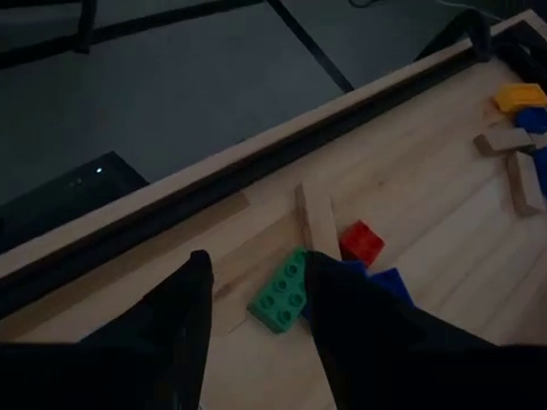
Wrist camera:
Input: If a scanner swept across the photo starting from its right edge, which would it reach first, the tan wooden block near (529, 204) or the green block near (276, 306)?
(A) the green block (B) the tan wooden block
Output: B
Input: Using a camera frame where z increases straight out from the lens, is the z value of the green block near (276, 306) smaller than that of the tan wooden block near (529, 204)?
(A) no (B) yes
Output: B
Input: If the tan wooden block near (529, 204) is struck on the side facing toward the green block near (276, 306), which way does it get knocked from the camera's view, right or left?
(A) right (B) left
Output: A
